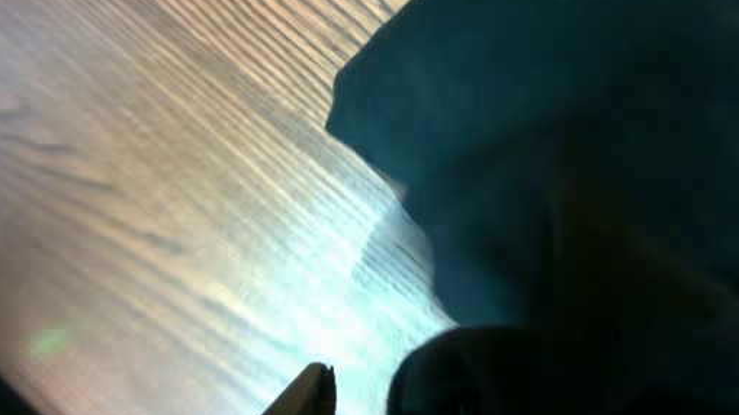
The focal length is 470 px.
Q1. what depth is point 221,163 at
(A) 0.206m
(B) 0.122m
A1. A

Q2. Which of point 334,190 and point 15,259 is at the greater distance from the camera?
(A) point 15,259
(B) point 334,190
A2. A

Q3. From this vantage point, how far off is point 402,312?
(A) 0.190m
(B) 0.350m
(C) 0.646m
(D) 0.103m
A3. A

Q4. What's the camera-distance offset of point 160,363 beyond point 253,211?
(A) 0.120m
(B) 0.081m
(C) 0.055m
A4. C

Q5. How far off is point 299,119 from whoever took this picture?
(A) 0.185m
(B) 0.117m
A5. A

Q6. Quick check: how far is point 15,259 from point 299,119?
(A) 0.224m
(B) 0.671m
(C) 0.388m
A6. A

